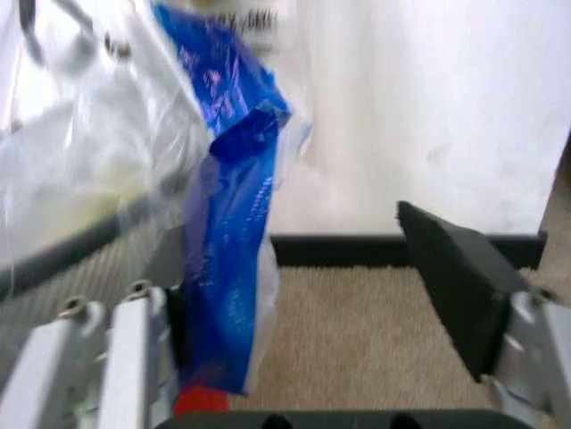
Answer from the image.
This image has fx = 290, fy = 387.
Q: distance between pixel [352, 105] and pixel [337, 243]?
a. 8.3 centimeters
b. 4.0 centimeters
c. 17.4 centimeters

c

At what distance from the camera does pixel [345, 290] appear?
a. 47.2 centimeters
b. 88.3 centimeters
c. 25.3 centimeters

a

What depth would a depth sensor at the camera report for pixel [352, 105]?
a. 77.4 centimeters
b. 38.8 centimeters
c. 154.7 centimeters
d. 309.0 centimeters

b

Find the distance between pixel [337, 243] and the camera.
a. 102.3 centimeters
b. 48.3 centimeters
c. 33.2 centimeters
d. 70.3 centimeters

b

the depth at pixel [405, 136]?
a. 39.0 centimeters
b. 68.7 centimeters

a

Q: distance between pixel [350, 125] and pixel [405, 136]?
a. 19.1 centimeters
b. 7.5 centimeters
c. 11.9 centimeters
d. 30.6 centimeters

b

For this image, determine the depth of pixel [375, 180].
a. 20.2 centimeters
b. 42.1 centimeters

b

